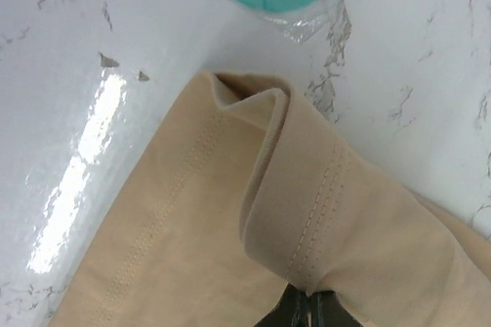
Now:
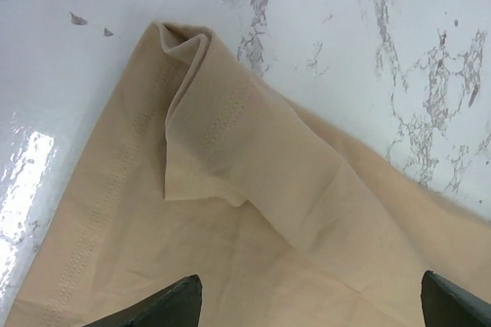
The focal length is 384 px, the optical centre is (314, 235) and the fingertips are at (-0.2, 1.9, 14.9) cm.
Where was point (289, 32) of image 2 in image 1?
[372, 74]
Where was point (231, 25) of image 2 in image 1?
[299, 66]
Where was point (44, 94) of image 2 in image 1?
[64, 148]
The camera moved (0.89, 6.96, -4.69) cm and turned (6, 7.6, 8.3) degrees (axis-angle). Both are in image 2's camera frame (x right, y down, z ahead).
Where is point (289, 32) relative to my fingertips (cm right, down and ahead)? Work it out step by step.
Match in image 1: (372, 74)
Lens distortion: small
With the camera's turn undone = (372, 74) rotated by (-6, -7.6, -8.3) degrees = (300, 118)
Shift in y = 118 − 32 = 86 px
Pixels from centre = 118 − 235 = -117 px
Depth = (focal length × move down − pixels from centre × move ahead) ÷ shift = (384 × 6.96 − (-117) × (-4.69)) ÷ 86 = (2672.64 − 548.73) ÷ 86 = 2123.91 ÷ 86 = 24.7 cm
Right of the camera = (x − centre x) × depth ÷ focal length = (289 − 314) × 24.7 ÷ 384 = -1.6 cm
Down from the camera = (y − centre y) × depth ÷ focal length = (32 − 235) × 24.7 ÷ 384 = -13.1 cm
From the fingertips = (right, down, depth) − fingertips = (-1.6, -13.1, 24.7) − (-0.2, 1.9, 14.9) = (-1.4, -15.0, 9.8) cm
Would the fingertips close on that exact spot? no
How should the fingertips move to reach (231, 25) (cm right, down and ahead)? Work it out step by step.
Match in image 1: (299, 66)
Lens distortion: small
With the camera's turn undone = (299, 66) rotated by (-6, -7.6, -8.3) degrees = (228, 117)
Shift in y = 117 − 25 = 92 px
Pixels from centre = 117 − 235 = -118 px
Depth = (focal length × move down − pixels from centre × move ahead) ÷ shift = (384 × 6.96 − (-118) × (-4.69)) ÷ 92 = (2672.64 − 553.42) ÷ 92 = 2119.22 ÷ 92 = 23.0 cm
Right of the camera = (x − centre x) × depth ÷ focal length = (231 − 314) × 23.0 ÷ 384 = -5.0 cm
Down from the camera = (y − centre y) × depth ÷ focal length = (25 − 235) × 23.0 ÷ 384 = -12.6 cm
From the fingertips = (right, down, depth) − fingertips = (-5.0, -12.6, 23.0) − (-0.2, 1.9, 14.9) = (-4.8, -14.5, 8.1) cm
Would the fingertips close on that exact spot? no
